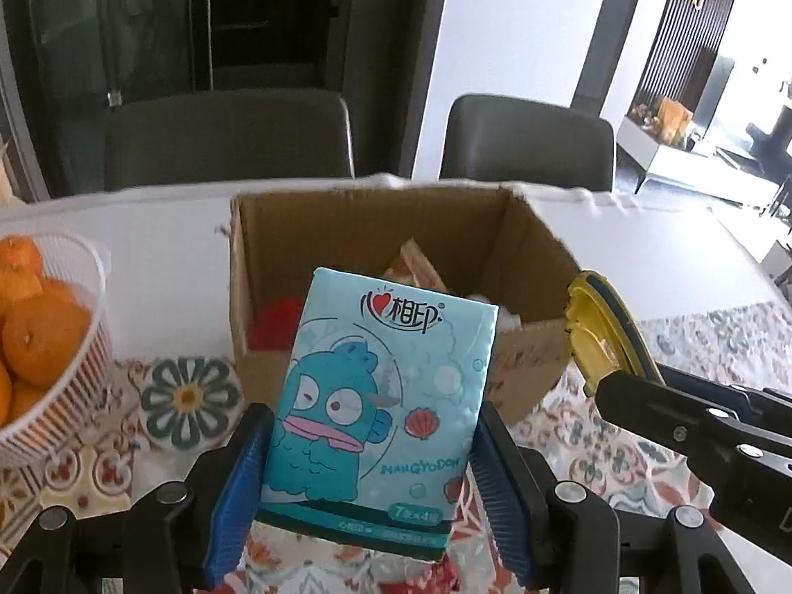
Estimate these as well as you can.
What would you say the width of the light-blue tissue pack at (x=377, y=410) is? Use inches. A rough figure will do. 2 in
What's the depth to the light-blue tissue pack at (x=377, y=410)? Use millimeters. 102 mm
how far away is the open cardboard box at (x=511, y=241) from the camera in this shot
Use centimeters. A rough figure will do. 35 cm
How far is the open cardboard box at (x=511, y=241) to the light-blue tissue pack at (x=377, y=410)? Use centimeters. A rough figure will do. 29 cm
